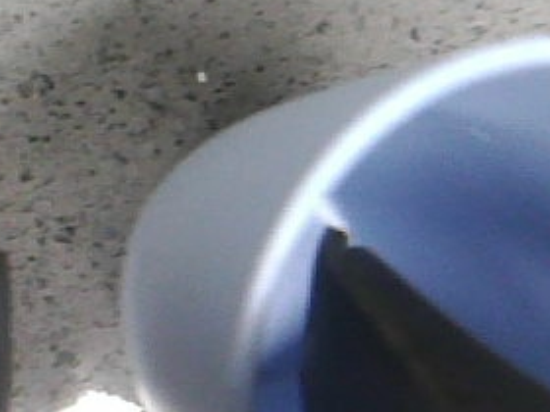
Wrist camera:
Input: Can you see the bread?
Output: no
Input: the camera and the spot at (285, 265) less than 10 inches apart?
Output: yes
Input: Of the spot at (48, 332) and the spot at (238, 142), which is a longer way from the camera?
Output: spot at (48, 332)
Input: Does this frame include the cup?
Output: yes
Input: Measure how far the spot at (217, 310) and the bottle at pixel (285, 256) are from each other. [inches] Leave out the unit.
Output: not visible
